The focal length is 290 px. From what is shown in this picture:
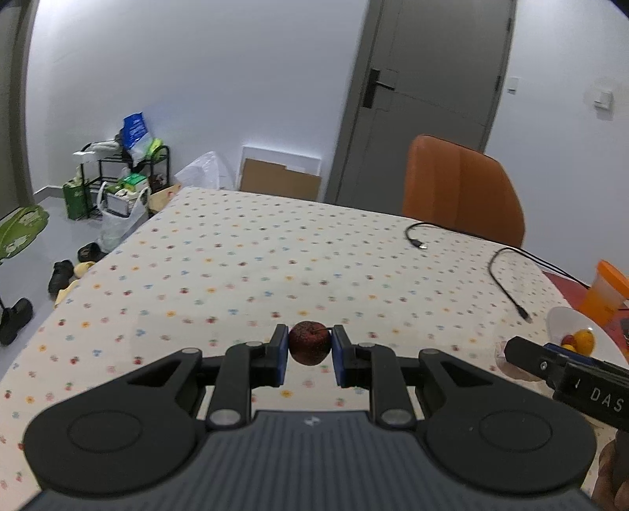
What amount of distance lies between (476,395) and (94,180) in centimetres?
228.4

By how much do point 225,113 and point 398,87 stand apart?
986mm

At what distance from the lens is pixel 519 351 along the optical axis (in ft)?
0.476

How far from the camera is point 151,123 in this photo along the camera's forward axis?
58.57 inches

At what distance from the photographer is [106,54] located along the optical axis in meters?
1.195

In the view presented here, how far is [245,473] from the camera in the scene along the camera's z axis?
42 mm

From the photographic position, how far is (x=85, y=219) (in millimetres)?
1610

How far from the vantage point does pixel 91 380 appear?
0.158 m

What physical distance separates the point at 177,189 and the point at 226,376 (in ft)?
5.837

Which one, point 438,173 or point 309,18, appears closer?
point 438,173

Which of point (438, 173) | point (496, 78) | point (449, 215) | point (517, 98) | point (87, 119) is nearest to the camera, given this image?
point (438, 173)

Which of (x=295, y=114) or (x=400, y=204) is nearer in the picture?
(x=295, y=114)

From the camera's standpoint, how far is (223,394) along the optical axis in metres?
0.069

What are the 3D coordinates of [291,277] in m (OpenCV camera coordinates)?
(-0.022, 0.015, 0.313)

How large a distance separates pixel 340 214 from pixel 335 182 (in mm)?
1272

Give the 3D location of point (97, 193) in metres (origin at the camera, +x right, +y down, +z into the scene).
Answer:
(-1.526, -0.497, 1.632)

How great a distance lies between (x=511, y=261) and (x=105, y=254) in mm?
1755

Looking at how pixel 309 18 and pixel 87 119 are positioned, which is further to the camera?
pixel 87 119

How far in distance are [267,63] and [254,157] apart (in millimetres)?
561

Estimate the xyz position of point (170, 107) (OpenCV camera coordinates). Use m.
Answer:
(-0.860, -0.947, 1.442)

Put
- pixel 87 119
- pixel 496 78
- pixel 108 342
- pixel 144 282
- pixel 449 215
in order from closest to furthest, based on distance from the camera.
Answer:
pixel 108 342 < pixel 144 282 < pixel 449 215 < pixel 496 78 < pixel 87 119

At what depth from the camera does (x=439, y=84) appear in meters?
1.327

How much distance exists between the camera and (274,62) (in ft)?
4.348
